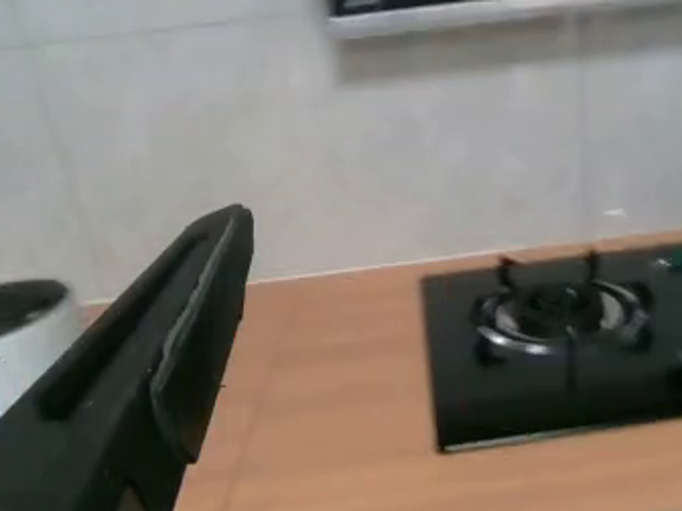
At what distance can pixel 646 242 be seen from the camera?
98.3 centimetres

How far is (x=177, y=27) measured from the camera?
3.188 feet

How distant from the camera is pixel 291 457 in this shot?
667mm

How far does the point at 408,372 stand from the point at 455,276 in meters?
0.249

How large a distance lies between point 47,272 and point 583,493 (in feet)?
2.967

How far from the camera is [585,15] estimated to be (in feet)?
2.990

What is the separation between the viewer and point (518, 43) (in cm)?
93.5

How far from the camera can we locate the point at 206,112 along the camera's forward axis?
3.329 feet

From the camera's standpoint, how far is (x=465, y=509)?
556 mm

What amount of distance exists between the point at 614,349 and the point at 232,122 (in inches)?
24.87

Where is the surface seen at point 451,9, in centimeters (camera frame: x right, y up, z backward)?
(14.3, 31.8, -83.6)

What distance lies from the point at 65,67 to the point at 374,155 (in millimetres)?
449

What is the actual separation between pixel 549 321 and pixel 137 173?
65.3 cm

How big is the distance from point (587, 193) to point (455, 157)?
0.727ft

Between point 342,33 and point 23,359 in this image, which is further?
point 342,33

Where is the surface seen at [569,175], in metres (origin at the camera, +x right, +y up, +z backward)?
(0.360, 0.126, -1.001)

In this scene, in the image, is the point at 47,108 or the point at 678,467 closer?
the point at 678,467

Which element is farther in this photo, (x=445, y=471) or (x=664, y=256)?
(x=664, y=256)

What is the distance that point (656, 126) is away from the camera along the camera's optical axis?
961mm

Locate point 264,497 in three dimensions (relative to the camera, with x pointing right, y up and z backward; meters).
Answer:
(-0.065, -0.219, -0.623)

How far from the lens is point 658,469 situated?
547 mm
